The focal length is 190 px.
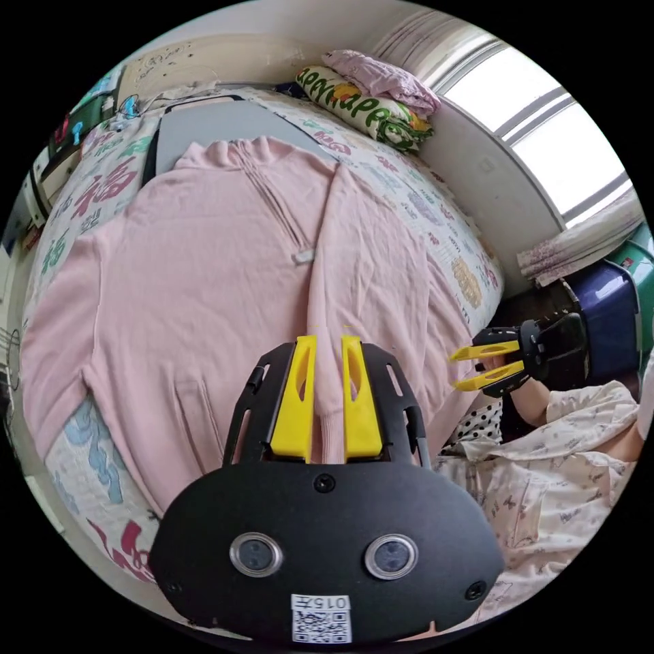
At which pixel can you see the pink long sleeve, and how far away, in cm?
(204, 272), 23.3 cm

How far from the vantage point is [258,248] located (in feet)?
0.896

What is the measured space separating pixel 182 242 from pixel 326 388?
12.60 inches

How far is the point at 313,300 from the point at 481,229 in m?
1.663

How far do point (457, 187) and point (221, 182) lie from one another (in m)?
1.716

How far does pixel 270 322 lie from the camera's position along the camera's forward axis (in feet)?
0.829

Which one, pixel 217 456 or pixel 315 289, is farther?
pixel 315 289

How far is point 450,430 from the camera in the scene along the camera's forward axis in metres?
0.339

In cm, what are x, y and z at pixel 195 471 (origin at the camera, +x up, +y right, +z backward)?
(-17.2, -17.0, -16.9)

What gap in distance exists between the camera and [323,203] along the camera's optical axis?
361mm

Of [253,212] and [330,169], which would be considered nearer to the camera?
[253,212]

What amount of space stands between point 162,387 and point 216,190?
1.194ft

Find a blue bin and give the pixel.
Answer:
(606, 320)

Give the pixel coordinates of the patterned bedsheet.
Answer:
(443, 225)

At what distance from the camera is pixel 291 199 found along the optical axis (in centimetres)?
32.8

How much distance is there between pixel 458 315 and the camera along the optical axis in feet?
1.455

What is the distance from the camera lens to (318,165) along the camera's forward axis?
38.8 centimetres

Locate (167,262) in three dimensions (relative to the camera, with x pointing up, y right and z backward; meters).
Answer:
(0.109, -0.246, -0.214)

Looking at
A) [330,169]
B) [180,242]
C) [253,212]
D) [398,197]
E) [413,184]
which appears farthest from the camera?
[413,184]

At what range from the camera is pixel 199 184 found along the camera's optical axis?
0.264 meters
